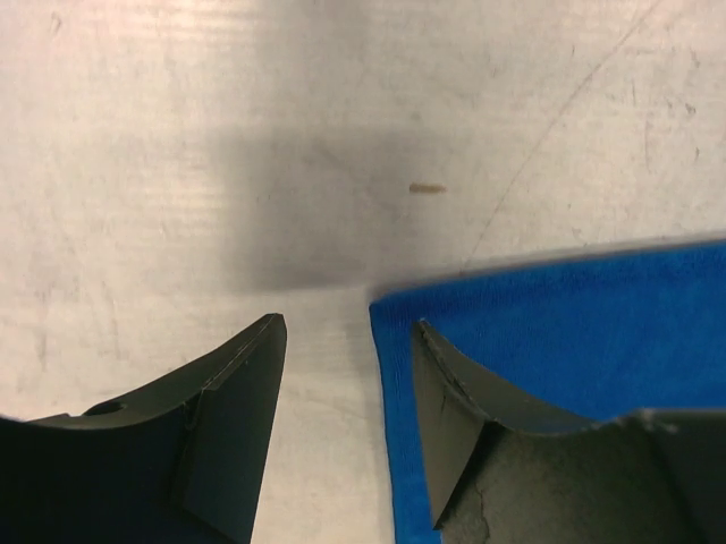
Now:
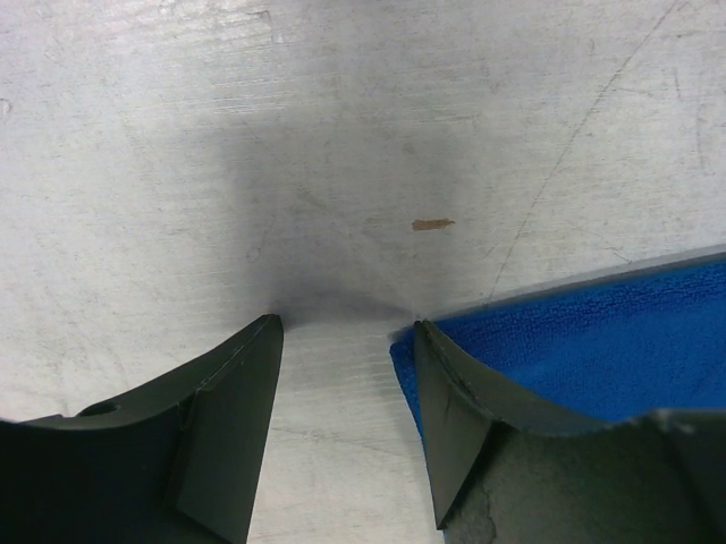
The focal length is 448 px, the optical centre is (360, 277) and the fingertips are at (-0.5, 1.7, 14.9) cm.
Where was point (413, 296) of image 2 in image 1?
[399, 257]
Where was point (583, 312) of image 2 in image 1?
[538, 286]
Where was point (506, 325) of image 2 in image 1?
[476, 294]
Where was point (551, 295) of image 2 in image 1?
[517, 268]
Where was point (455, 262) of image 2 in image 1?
[441, 227]
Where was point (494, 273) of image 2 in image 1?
[473, 242]
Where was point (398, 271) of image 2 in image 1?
[390, 232]
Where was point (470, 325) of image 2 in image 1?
[445, 291]
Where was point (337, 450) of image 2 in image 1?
[308, 410]
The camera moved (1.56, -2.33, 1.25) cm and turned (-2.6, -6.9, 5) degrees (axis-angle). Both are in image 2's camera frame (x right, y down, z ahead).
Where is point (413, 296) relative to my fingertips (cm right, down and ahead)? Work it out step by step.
In image 1: (399, 257)
Lens distortion: small
Without the rotation = (399, 257) rotated by (2.6, 6.9, -5) degrees = (452, 230)
Shift in y = 230 - 296 = -66 px
Pixels from centre = 230 - 277 = -47 px
Depth = (focal length · move down - pixels from centre · move ahead) / shift = (448 · (-2.33) - (-47) · 1.25) / (-66) = (-1043.84 - (-58.75)) / (-66) = -985.09 / (-66) = 14.9 cm
Right of the camera = (x - centre x) · depth / focal length = (413 - 360) · 14.9 / 448 = 1.8 cm
Down from the camera = (y - centre y) · depth / focal length = (296 - 277) · 14.9 / 448 = 0.6 cm
From the fingertips = (right, down, depth) - fingertips = (1.8, 0.6, 14.9) - (-0.5, 1.7, 14.9) = (2.3, -1.1, 0.0) cm
Between the fingers? maybe
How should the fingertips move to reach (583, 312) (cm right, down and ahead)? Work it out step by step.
In image 1: (538, 286)
Lens distortion: small
Without the rotation = (538, 286) rotated by (2.6, 6.9, -5) degrees = (603, 247)
Shift in y = 247 - 312 = -65 px
Pixels from centre = 247 - 277 = -30 px
Depth = (focal length · move down - pixels from centre · move ahead) / shift = (448 · (-2.33) - (-30) · 1.25) / (-65) = (-1043.84 - (-37.5)) / (-65) = -1006.34 / (-65) = 15.5 cm
Right of the camera = (x - centre x) · depth / focal length = (583 - 360) · 15.5 / 448 = 7.7 cm
Down from the camera = (y - centre y) · depth / focal length = (312 - 277) · 15.5 / 448 = 1.2 cm
From the fingertips = (right, down, depth) - fingertips = (7.7, 1.2, 15.5) - (-0.5, 1.7, 14.9) = (8.2, -0.5, 0.6) cm
Between the fingers? no
